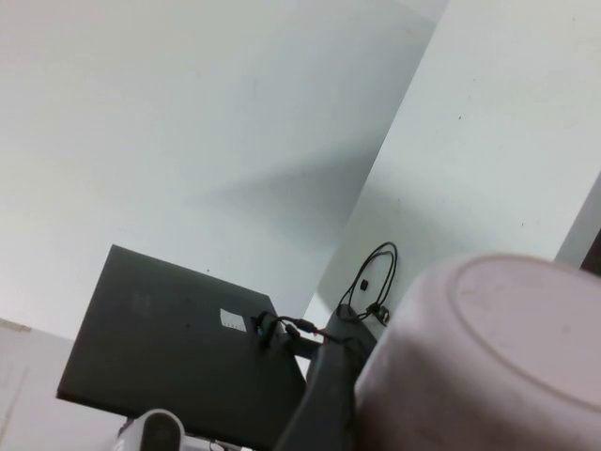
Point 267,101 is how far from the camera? ~123cm
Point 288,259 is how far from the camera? ~138cm
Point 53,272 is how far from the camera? ~129cm
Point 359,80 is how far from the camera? ~125cm
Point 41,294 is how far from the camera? ~130cm
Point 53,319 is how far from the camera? ~134cm
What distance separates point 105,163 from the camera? ~122cm
